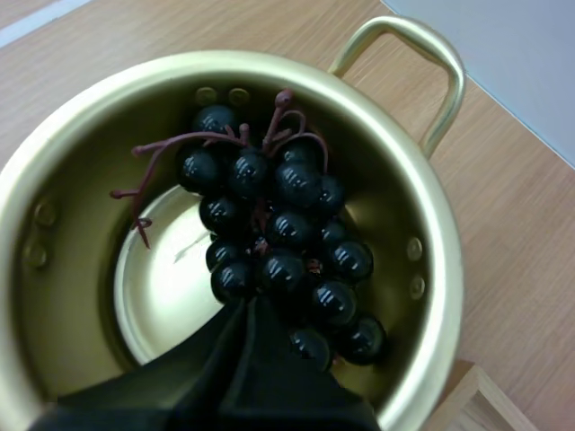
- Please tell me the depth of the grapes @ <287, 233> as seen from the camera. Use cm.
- Approx. 12.8 centimetres.
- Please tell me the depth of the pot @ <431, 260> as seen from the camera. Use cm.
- Approx. 11.9 centimetres.
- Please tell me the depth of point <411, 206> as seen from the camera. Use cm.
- Approx. 12.7 centimetres.
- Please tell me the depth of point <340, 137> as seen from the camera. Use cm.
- Approx. 14.1 centimetres.
